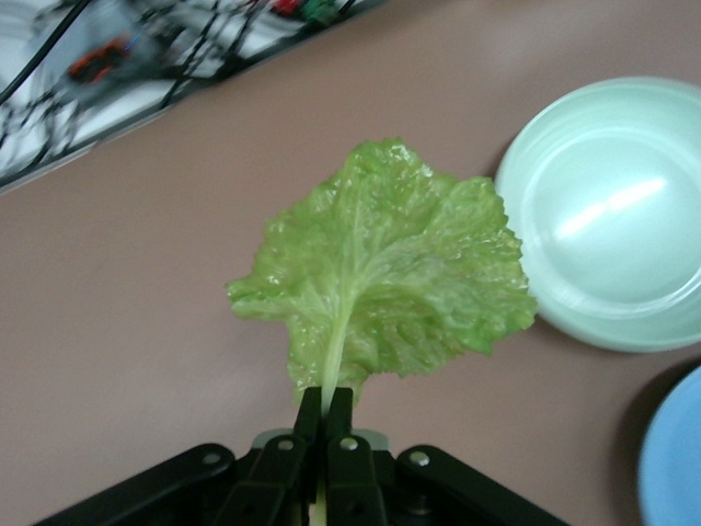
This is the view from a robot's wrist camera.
The photo places point (118, 456) at a depth of 0.35 metres.
The direct distance between point (457, 377) and point (10, 390) works out to 0.38 metres.
Compared with point (320, 453), point (351, 283) is farther from the lens by 0.03 metres.
Point (320, 453) and point (118, 456) are 0.30 metres apart.
Point (551, 99) and point (230, 431) sit about 0.38 metres from each other.
